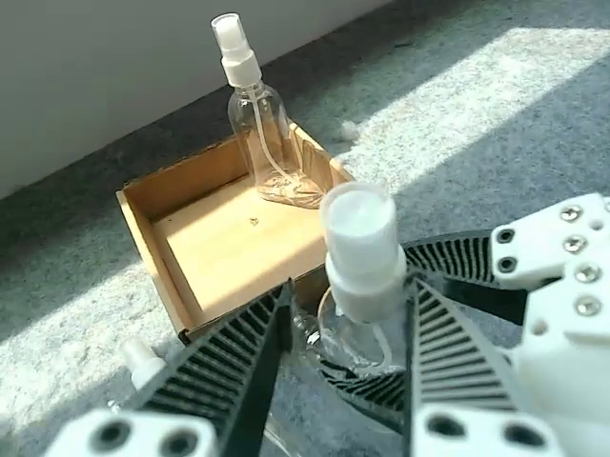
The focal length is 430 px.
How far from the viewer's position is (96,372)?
0.927 ft

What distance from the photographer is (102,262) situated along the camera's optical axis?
34.4cm

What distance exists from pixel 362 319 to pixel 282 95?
369 mm

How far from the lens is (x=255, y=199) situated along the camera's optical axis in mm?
366

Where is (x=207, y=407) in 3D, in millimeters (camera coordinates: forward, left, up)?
(86, 19, -36)

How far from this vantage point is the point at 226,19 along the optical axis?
0.268 metres

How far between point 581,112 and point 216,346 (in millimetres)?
412

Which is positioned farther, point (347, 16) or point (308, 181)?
point (347, 16)

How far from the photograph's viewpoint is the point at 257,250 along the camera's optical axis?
32.9 cm

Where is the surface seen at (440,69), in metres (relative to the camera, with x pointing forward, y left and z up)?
(0.459, -0.145, 0.170)

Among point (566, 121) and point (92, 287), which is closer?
point (92, 287)

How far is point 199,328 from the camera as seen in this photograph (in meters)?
0.248

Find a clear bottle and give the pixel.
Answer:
(357, 347)

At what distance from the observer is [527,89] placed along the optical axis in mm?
418

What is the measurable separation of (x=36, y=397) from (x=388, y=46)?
1.567 ft

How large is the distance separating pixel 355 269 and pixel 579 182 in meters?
0.295

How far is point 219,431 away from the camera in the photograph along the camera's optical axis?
0.080 m
